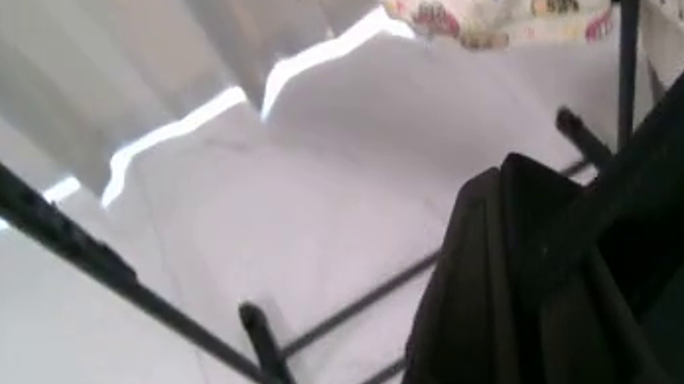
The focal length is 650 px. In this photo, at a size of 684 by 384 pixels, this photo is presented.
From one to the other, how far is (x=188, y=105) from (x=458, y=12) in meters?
1.078

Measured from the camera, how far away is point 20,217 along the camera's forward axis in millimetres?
659

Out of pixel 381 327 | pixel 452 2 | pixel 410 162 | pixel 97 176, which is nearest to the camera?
pixel 452 2

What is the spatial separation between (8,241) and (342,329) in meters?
0.820

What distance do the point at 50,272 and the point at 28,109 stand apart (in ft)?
1.112

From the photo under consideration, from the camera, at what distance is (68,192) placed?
5.090 feet

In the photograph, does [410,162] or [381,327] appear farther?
[410,162]

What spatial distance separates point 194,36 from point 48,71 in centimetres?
28.7

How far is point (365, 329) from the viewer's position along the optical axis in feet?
3.760

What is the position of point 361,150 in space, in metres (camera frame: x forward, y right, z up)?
(1.386, 0.050, 0.087)

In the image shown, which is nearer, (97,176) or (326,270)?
(326,270)

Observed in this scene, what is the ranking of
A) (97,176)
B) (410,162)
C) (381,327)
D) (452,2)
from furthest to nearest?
(97,176), (410,162), (381,327), (452,2)

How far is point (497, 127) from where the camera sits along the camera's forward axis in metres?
1.304

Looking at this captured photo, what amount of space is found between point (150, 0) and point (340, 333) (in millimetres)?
757

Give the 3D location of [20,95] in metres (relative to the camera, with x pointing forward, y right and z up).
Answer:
(1.356, -0.605, 0.185)

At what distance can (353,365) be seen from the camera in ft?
3.666

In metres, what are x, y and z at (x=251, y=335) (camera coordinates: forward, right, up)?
(1.184, -0.153, -0.258)

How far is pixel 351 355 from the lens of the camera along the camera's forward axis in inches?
44.43

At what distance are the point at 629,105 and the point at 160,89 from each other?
101.9 cm

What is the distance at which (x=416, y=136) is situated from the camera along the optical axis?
136.0 cm

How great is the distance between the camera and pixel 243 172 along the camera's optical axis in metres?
1.452

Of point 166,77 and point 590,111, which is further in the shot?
point 166,77

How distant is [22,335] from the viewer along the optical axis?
4.530 feet
